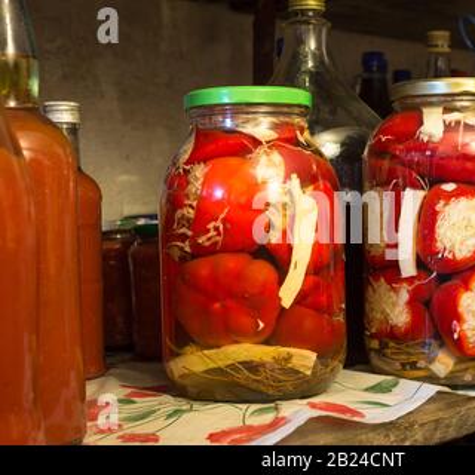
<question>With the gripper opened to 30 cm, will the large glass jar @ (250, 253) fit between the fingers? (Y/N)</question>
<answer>Y</answer>
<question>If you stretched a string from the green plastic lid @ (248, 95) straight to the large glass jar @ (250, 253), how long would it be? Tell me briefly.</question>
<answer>About 12.3 cm.</answer>
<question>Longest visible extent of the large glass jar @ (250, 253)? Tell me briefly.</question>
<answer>24.0 cm or so.</answer>
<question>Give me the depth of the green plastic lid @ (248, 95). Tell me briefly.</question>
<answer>Close to 101.7 cm.</answer>
